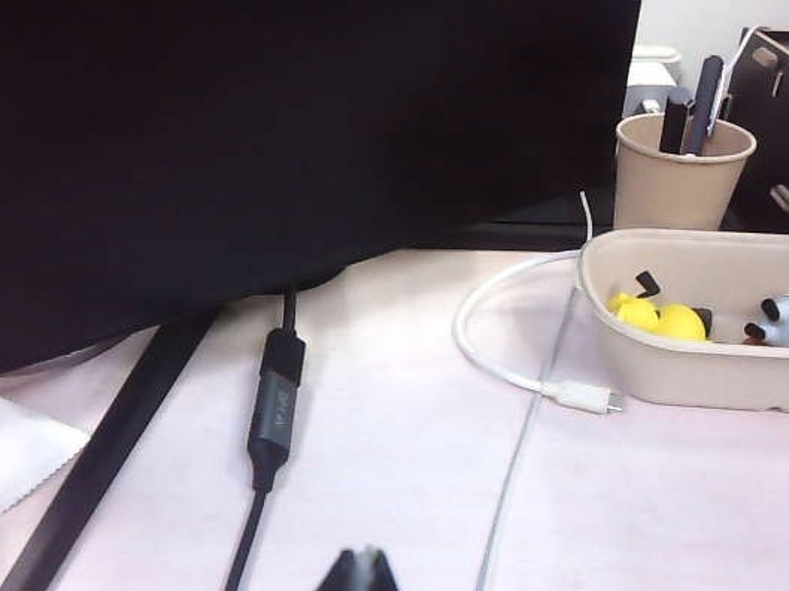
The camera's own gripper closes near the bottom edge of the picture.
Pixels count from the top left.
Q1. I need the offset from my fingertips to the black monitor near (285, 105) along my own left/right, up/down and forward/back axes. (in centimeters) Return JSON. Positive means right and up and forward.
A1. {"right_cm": -5.5, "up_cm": 1.2, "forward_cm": 22.8}

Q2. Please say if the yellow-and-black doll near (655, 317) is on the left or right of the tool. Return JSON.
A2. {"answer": "right"}

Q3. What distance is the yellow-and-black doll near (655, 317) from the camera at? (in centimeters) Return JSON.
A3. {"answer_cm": 34.5}

